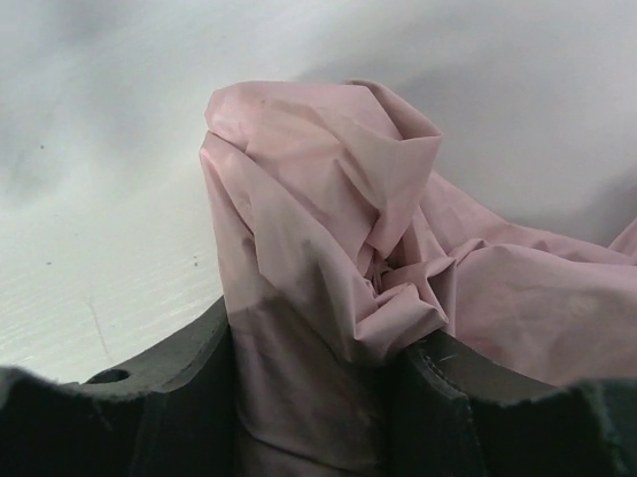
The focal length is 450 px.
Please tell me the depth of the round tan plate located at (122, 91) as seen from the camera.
I can't tell, because I don't see any round tan plate.
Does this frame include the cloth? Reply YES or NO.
YES
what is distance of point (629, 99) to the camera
I'd say 16.3 cm.
